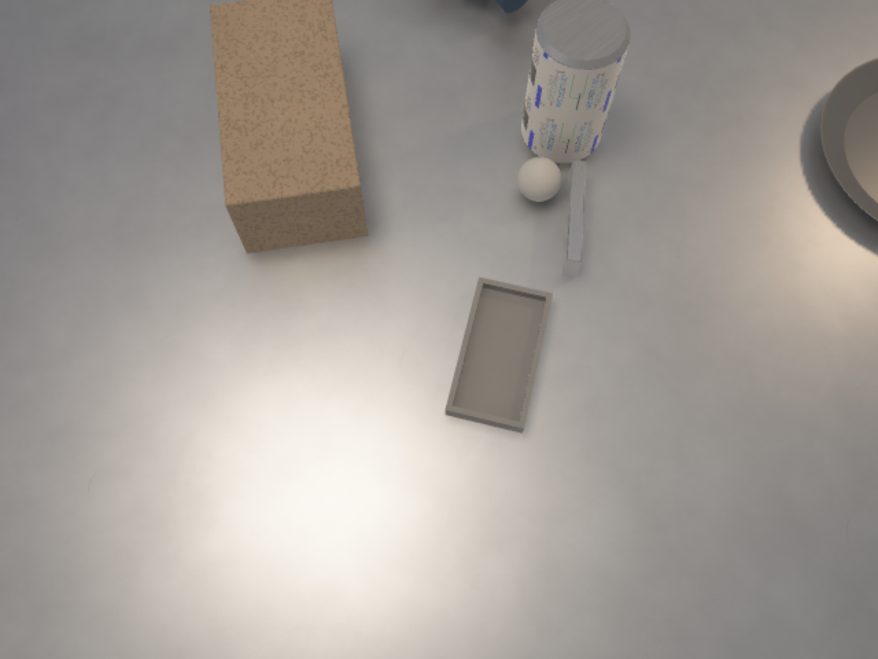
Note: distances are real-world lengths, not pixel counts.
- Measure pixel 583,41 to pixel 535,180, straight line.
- 0.109 m
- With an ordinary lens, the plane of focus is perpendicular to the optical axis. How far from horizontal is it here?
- 23°
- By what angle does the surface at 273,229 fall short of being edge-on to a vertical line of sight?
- 0°
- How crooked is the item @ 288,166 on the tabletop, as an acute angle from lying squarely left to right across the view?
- 81°
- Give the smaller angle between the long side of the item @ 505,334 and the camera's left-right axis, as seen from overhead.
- 76°
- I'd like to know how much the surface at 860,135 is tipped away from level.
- 0°
